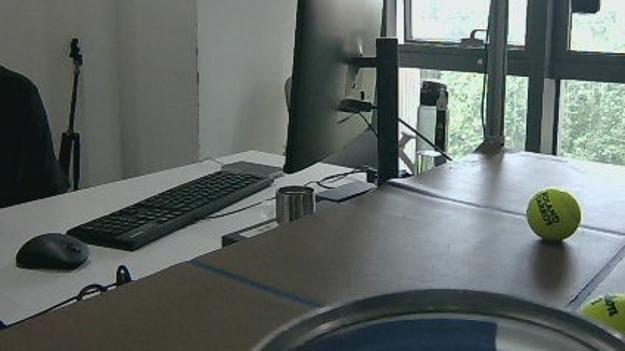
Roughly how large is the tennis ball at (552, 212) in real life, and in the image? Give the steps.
Actual size ~ 6.5 cm
Edges: (534, 195), (572, 232)
Apparent size = sqrt((572 - 534)**2 + (232 - 195)**2) = 53 px
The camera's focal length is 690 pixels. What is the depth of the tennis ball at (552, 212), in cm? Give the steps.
Distance = focal length * actual size / apparent size = 690 * 6.5 / 53 = 84.6 cm
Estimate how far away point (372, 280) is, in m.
0.745
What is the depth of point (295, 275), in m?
0.756
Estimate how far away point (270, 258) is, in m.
0.805
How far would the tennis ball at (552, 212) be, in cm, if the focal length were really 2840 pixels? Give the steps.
Distance = focal length * actual size / apparent size = 2840 * 6.5 / 53 = 348.3 cm
